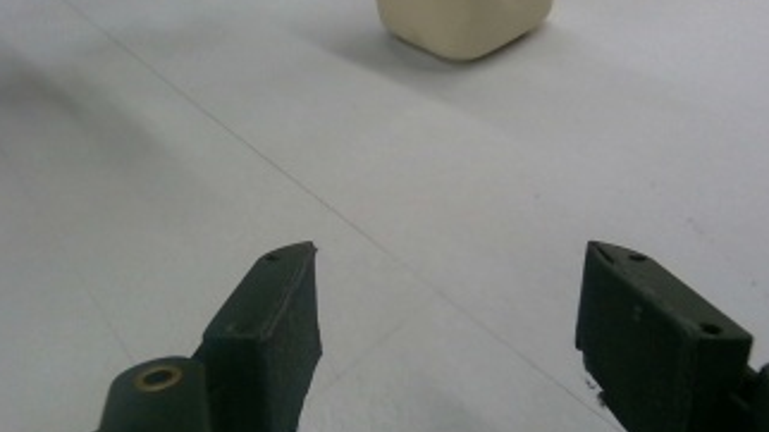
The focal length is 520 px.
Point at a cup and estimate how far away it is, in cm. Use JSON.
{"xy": [464, 8], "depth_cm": 24.8}
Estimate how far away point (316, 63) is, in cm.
29.7
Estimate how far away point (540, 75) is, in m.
0.264
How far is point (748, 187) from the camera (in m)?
0.199
